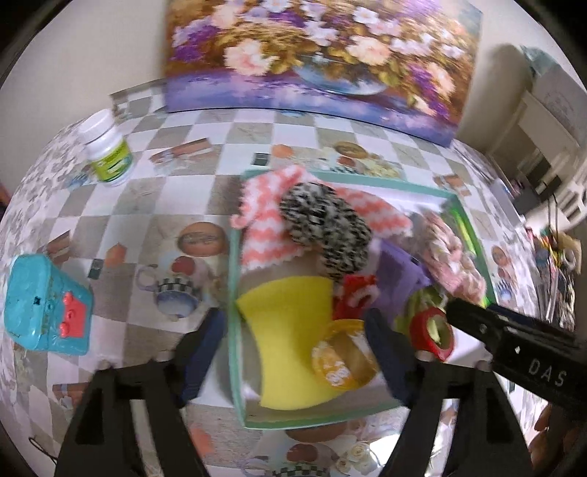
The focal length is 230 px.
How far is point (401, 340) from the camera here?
0.274 feet

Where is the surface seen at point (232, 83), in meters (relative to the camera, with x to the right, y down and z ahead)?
(-0.103, -0.288, 0.293)

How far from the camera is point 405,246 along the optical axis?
0.205m

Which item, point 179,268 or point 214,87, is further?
point 214,87

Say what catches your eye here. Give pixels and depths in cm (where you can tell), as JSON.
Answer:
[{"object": "turquoise toy", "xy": [44, 297]}, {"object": "yellow sponge", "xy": [294, 330], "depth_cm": 15.1}, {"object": "yellow round lid", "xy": [339, 354], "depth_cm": 12.6}]

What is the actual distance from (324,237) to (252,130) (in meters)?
0.234

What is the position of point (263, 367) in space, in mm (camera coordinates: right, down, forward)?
(-20, 79, 140)

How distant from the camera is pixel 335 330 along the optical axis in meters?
0.129

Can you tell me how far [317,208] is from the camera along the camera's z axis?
168 mm

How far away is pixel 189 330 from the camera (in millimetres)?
172

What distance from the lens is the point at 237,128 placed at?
29.9 centimetres

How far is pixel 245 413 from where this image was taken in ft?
0.471

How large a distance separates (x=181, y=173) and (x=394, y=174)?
0.294 m

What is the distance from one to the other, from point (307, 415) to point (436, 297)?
17.0 cm

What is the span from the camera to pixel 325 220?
16.6 centimetres

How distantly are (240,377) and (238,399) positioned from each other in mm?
27

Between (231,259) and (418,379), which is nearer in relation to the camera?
(418,379)

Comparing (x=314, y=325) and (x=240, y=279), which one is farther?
(x=240, y=279)
